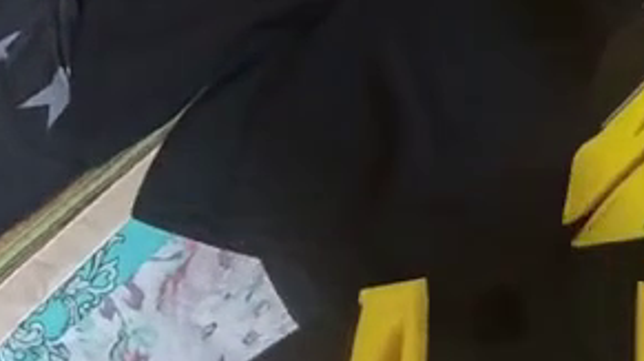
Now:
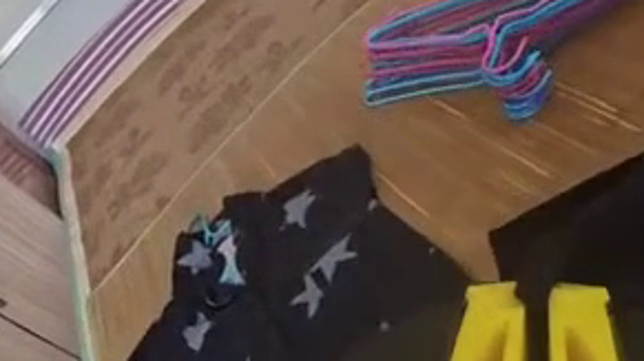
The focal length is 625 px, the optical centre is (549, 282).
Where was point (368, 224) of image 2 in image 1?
out of view
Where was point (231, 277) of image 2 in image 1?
out of view
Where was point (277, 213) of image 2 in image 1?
out of view
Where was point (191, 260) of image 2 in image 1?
out of view
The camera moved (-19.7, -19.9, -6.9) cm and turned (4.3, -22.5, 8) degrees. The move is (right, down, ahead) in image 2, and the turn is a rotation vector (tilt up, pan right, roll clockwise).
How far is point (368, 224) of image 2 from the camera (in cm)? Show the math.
In image 1: out of view, so can't triangulate
Estimated depth ≈ 85.5 cm
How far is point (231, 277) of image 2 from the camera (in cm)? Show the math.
In image 1: out of view, so can't triangulate
Estimated depth ≈ 94.1 cm
